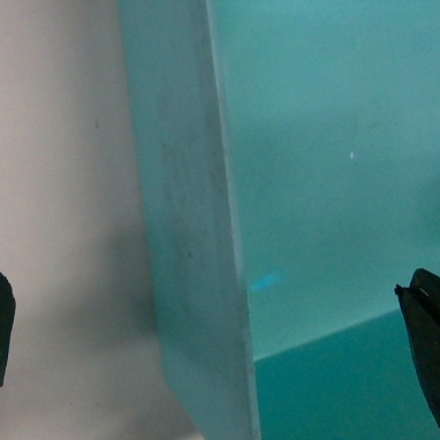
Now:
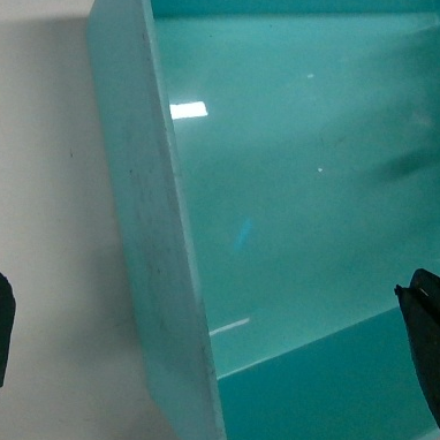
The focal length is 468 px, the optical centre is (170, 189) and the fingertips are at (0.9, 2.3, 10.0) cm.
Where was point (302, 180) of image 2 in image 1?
[334, 165]
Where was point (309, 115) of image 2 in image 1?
[346, 96]
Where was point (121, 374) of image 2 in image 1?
[135, 361]
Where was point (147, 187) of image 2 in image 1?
[184, 164]
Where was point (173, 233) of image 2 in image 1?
[214, 214]
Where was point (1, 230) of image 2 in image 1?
[20, 201]
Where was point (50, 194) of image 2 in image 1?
[72, 165]
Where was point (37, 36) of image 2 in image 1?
out of view
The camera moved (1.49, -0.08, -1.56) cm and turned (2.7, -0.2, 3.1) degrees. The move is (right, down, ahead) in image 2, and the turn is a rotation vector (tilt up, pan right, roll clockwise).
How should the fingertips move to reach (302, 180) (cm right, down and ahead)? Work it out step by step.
Match in image 1: (334, 165)
Lens distortion: small
Corrected for the turn = (334, 165) rotated by (-2.7, 0.2, -3.1) degrees = (335, 178)
Disparity in x = 335 - 302 = 33 px
Pixels from centre = 335 - 170 = 165 px
Depth = (focal length · move right - pixels from centre · move ahead) / disparity = (468 · 1.49 - 165 · (-1.56)) / 33 = (697.32 - (-257.4)) / 33 = 954.72 / 33 = 28.9 cm
Right of the camera = (x - centre x) · depth / focal length = (302 - 170) · 28.9 / 468 = 8.2 cm
Down from the camera = (y - centre y) · depth / focal length = (180 - 189) · 28.9 / 468 = -0.6 cm
From the fingertips = (right, down, depth) - fingertips = (8.2, -0.6, 28.9) - (0.9, 2.3, 10.0) = (7.3, -2.9, 18.9) cm
Would closing now pinch that exact spot? no
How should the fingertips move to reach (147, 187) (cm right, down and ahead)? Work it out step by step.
Match in image 1: (184, 164)
Lens distortion: small
Corrected for the turn = (184, 164) rotated by (-2.7, 0.2, -3.1) degrees = (185, 185)
Disparity in x = 185 - 147 = 38 px
Pixels from centre = 185 - 170 = 15 px
Depth = (focal length · move right - pixels from centre · move ahead) / disparity = (468 · 1.49 - 15 · (-1.56)) / 38 = (697.32 - (-23.4)) / 38 = 720.72 / 38 = 19.0 cm
Right of the camera = (x - centre x) · depth / focal length = (147 - 170) · 19.0 / 468 = -0.9 cm
Down from the camera = (y - centre y) · depth / focal length = (187 - 189) · 19.0 / 468 = -0.1 cm
From the fingertips = (right, down, depth) - fingertips = (-0.9, -0.1, 19.0) - (0.9, 2.3, 10.0) = (-1.8, -2.4, 9.0) cm
Would closing now pinch that exact spot? no
